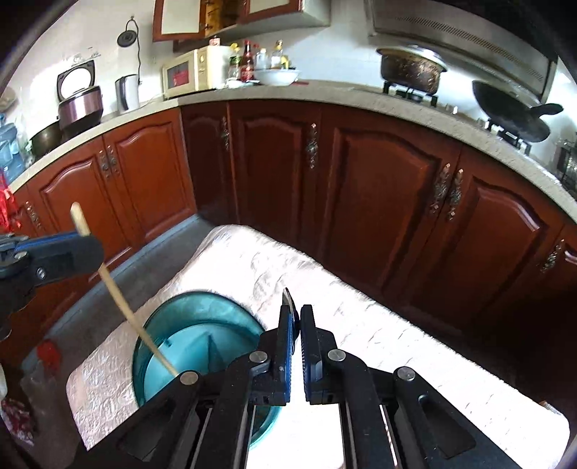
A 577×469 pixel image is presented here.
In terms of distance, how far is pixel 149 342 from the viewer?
135mm

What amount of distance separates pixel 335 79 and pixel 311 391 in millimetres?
1280

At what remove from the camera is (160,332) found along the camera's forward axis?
0.494ft

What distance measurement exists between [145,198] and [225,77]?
0.807 m

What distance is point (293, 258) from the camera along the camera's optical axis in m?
0.310

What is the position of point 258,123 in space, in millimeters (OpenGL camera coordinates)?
(-115, 467, -679)

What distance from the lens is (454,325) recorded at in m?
0.654

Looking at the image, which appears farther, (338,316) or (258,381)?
(338,316)

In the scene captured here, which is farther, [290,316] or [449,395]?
[449,395]

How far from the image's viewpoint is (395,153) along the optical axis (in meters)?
0.494

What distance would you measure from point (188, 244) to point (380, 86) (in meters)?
1.330

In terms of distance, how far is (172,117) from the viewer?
832 mm

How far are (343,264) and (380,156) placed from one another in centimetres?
44.5

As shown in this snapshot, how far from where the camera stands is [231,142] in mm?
800

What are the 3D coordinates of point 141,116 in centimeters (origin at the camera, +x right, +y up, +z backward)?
(-68.4, 63.9, -69.3)

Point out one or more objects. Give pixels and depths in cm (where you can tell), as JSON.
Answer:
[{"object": "chopstick", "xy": [118, 296]}, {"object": "teal container", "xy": [187, 335], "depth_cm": 16.8}, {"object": "cloth-covered table", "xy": [360, 325], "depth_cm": 24.4}]

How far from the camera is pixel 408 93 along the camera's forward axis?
0.537m

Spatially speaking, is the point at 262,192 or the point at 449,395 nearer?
the point at 449,395
